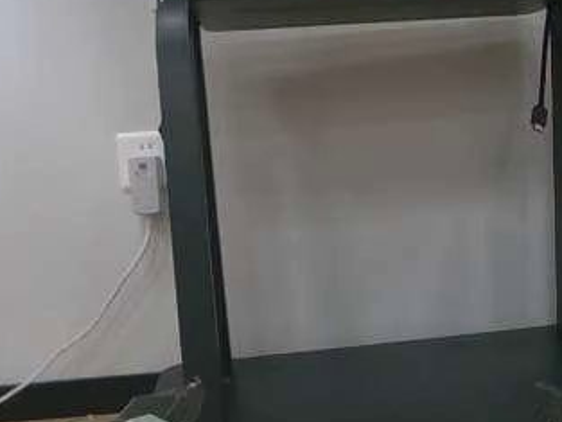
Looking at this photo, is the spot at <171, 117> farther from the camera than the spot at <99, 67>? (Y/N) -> N
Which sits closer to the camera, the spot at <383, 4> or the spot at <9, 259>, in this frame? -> the spot at <383, 4>
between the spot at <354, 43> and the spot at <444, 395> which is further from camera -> the spot at <354, 43>
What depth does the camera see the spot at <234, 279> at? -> 109.8 centimetres
